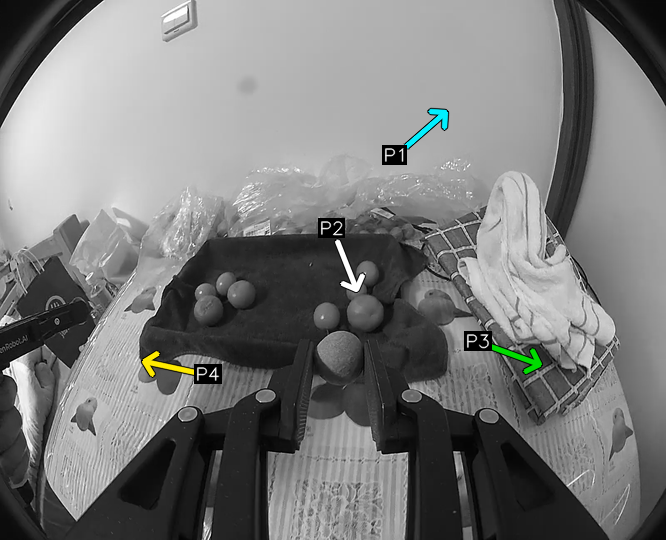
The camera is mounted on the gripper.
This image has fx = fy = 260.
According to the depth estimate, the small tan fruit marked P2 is 0.320 m from the camera.
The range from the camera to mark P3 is 0.209 m.
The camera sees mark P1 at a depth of 0.360 m.
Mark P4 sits 0.272 m from the camera.
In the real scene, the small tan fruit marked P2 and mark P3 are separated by 0.244 m, point to point.
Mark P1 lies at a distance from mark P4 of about 0.632 m.
